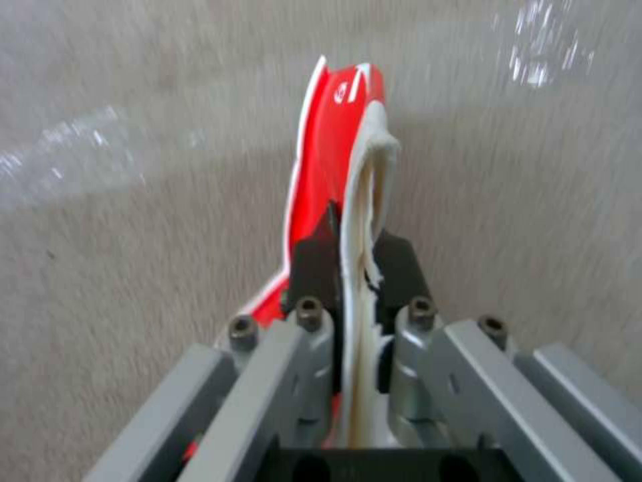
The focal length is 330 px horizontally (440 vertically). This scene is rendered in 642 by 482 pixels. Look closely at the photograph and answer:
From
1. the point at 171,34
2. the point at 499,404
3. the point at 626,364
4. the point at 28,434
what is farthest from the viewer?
the point at 171,34

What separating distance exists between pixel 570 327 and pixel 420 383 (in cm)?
8.8

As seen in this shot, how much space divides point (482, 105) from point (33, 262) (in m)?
0.254

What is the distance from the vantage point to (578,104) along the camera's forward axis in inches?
6.07

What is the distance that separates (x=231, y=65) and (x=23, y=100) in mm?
146

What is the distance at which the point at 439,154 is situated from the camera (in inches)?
6.34

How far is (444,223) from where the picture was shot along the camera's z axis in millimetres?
153

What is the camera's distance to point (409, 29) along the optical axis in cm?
17.9

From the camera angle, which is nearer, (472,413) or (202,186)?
(472,413)

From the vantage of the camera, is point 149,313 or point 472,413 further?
point 149,313

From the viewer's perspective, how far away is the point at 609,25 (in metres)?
0.160

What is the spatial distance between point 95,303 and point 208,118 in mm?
97

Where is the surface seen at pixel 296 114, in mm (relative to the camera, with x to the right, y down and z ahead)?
(-14, -52, 181)

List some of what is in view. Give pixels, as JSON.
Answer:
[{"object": "wrapper", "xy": [328, 146]}]

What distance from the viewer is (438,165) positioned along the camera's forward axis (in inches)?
6.30

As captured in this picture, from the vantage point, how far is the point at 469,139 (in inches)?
6.29

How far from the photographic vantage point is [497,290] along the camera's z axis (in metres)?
0.143

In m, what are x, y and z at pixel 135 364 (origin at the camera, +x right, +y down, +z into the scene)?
(-0.095, 0.047, 0.166)
